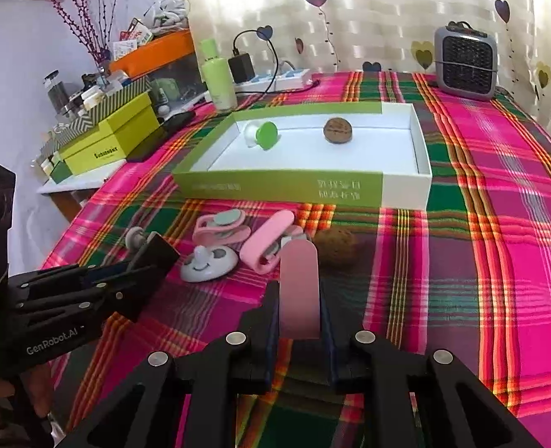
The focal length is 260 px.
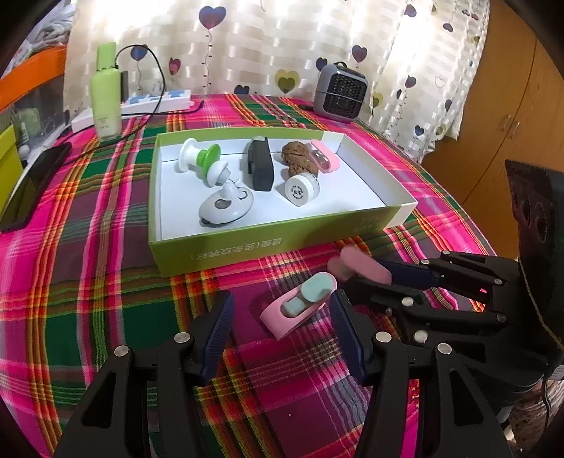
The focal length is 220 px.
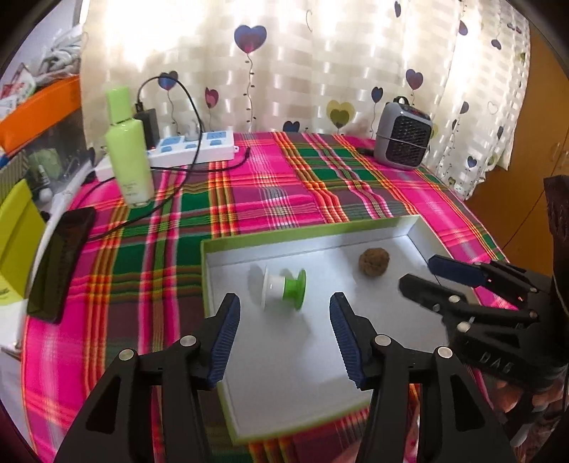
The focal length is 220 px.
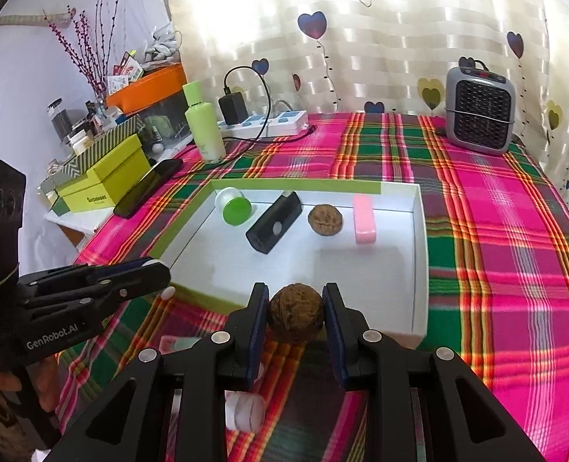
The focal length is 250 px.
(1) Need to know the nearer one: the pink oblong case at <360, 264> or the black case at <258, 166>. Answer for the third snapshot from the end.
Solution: the pink oblong case
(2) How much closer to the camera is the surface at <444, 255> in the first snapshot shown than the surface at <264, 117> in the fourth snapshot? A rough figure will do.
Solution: 33 centimeters
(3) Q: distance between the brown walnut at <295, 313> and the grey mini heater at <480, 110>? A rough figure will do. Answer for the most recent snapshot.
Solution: 37 centimeters
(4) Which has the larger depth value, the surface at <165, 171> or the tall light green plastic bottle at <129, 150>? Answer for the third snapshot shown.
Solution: the surface at <165, 171>
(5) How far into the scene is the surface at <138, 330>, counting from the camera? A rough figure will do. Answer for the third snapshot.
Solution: 14 centimeters
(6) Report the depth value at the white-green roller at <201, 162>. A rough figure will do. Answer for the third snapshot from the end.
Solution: 18 centimeters
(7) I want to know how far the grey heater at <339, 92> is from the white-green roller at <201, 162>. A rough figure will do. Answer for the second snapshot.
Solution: 37 centimeters
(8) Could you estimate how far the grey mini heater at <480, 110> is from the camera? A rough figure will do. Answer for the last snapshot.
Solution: 23 centimeters
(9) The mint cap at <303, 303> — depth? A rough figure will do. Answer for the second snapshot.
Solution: 12 centimeters
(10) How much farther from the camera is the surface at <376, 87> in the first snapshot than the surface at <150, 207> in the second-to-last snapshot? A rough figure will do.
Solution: 16 centimeters
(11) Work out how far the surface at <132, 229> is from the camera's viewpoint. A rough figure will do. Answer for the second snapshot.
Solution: 14 centimeters
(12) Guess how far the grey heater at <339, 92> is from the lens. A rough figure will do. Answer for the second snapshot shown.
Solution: 38 centimeters
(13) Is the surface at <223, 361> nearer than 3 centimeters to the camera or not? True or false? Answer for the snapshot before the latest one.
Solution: false
